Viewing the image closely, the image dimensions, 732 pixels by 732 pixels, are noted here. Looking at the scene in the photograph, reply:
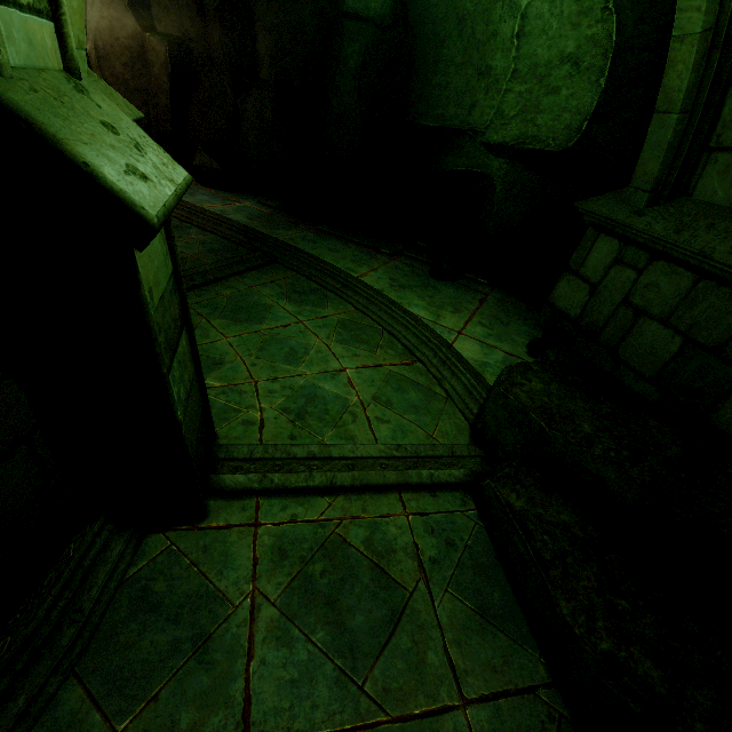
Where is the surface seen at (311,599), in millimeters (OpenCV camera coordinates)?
(-356, 1534, 2400)

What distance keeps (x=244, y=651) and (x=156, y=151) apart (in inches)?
111

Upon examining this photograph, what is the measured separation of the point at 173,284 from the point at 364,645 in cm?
254

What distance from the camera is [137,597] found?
2223mm

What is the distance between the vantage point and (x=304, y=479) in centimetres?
305

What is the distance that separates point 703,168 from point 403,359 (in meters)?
4.06

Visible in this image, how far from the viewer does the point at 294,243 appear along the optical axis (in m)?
7.21

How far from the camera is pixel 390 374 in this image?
4.67 metres

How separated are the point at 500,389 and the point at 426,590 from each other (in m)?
2.00

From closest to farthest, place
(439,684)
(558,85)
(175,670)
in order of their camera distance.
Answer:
(175,670) → (439,684) → (558,85)

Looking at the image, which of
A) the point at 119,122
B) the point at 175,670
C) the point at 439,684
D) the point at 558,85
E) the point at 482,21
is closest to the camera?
the point at 119,122

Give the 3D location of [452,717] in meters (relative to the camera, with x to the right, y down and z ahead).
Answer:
(0.49, 1.98, 2.06)

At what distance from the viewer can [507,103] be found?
504cm

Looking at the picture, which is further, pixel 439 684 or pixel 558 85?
pixel 558 85

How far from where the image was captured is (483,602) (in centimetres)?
261

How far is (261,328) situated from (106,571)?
3.22 m

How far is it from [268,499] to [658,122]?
19.2ft

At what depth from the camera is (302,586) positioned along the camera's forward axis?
2.46 m

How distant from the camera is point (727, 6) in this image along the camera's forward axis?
3.42 metres

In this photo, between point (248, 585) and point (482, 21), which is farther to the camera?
point (482, 21)

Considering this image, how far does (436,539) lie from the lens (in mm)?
2932

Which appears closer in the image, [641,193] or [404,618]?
[404,618]

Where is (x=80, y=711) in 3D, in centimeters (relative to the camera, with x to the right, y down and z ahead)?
(-140, 170, 180)
